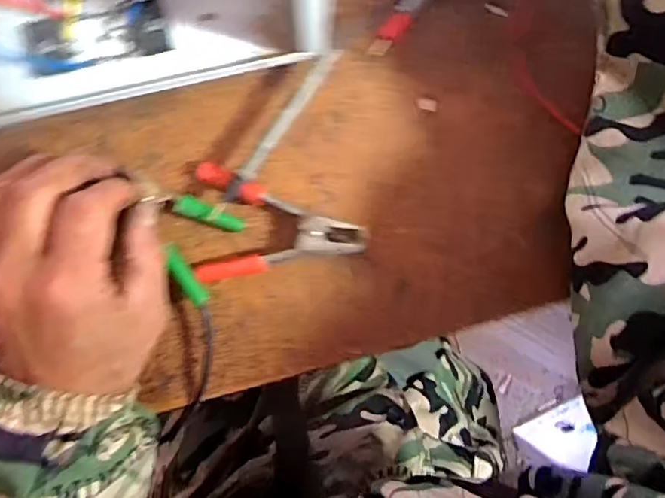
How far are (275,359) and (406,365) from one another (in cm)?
32.1

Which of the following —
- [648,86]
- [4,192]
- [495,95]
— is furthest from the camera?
[495,95]

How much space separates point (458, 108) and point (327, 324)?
0.16m

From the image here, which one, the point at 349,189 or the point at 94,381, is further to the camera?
the point at 349,189

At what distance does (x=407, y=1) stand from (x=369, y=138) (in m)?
0.09

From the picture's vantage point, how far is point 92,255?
0.27 metres

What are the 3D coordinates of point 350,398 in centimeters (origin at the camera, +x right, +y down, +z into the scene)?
(2.1, 17.1, 62.9)

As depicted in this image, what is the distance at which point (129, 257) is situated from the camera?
30.1 cm

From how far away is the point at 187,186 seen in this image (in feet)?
1.14

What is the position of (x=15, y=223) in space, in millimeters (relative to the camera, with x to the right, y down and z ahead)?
(-153, -13, 273)

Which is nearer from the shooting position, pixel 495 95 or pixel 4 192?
pixel 4 192

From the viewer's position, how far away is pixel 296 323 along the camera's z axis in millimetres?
350

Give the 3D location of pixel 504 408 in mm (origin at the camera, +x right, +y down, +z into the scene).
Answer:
(389, 361, 1225)

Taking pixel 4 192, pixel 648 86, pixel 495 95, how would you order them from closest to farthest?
pixel 4 192 → pixel 648 86 → pixel 495 95

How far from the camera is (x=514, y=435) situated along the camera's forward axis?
121.5 cm

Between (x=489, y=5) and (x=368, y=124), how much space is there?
0.11 meters

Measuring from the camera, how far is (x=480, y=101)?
0.36m

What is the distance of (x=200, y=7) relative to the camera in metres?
0.33

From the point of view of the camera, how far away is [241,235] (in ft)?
1.16

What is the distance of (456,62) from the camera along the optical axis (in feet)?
1.17

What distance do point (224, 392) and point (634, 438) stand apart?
0.25 meters

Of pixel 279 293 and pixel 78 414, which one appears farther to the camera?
pixel 279 293

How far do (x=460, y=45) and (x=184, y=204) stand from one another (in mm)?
204
